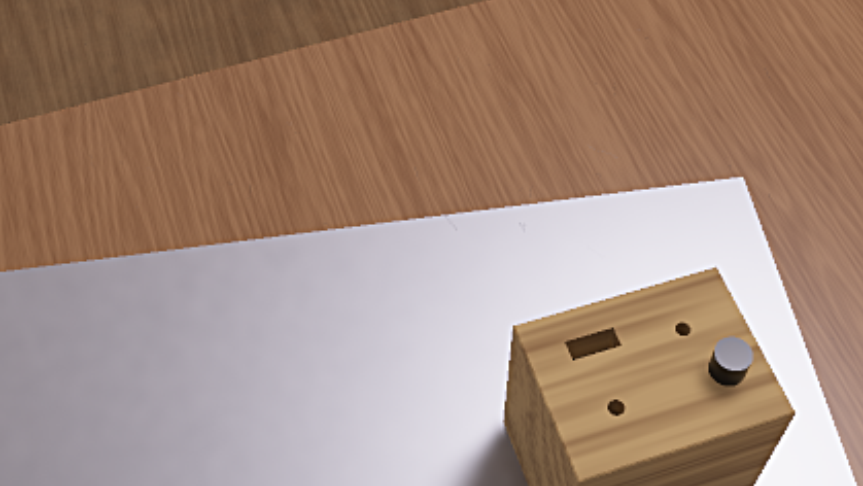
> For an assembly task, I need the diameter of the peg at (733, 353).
0.011 meters
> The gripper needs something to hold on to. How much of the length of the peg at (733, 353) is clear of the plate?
0.010 meters
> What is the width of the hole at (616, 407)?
0.005 meters
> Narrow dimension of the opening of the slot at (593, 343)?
0.006 meters
